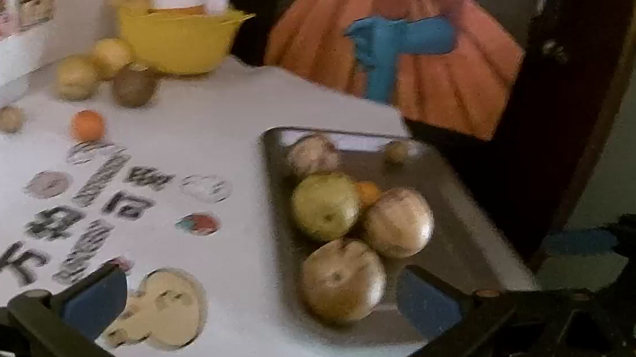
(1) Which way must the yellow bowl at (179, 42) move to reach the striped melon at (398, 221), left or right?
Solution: right
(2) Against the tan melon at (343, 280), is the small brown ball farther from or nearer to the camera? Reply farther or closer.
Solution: farther
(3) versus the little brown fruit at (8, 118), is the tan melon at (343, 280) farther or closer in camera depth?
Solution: closer
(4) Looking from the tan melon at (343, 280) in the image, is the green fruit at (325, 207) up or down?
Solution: up
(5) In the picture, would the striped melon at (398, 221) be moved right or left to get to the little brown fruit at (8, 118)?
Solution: left
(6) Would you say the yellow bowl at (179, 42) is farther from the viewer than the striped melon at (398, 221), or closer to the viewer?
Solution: farther
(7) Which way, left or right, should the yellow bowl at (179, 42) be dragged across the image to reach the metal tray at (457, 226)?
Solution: right
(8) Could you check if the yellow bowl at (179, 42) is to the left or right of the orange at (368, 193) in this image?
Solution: left
